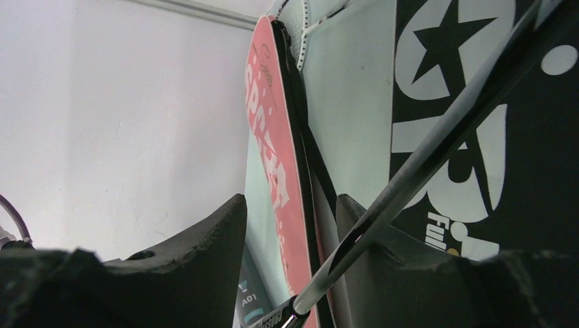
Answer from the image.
Looking at the point at x=424, y=83 and the point at x=324, y=95, the one further back is the point at x=324, y=95.
The camera depth at the point at x=334, y=85 is 41 centimetres.
In this image, the depth of the point at x=422, y=42 is roughly 25 centimetres.
The point at x=134, y=190 sits 77 centimetres from the camera.
From the viewpoint of this photo, the point at x=366, y=181 is 33 centimetres away.
The range from the camera to the point at x=354, y=169 is 35 centimetres.
distance from the point at x=422, y=42 to the point at x=354, y=169 is roughly 16 centimetres
